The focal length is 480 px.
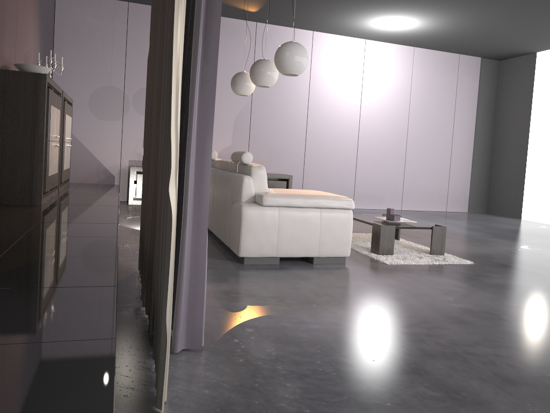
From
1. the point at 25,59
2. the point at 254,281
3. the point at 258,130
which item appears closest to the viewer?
the point at 254,281

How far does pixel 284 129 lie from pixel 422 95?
2.77 metres

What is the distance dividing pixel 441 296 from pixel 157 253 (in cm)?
203

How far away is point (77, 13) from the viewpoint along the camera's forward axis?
693 cm

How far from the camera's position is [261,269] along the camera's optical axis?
3.47 m

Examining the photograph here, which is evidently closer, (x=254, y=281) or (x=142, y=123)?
(x=254, y=281)

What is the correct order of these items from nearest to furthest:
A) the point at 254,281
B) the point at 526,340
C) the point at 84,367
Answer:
the point at 84,367 < the point at 526,340 < the point at 254,281

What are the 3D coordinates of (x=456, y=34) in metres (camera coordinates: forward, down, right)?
(7.72, -2.40, 2.95)

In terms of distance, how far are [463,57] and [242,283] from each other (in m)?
7.69

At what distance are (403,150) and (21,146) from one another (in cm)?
663

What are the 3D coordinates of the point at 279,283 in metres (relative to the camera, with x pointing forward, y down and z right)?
(3.13, 0.66, 0.03)

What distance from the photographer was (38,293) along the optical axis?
1.64 meters

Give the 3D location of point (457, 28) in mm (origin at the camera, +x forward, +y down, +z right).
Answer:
(7358, -2390, 2820)

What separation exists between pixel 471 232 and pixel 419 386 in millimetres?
5065

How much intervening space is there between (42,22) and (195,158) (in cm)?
515

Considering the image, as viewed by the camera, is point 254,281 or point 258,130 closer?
point 254,281

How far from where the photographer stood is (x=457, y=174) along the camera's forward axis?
30.1 ft

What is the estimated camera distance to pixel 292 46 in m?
4.09

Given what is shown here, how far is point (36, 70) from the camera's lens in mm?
4209

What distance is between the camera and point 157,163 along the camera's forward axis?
2.05m

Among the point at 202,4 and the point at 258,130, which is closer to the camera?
the point at 202,4

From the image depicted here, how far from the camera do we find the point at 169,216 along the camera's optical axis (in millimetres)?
1470

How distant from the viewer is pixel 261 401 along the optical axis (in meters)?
1.60
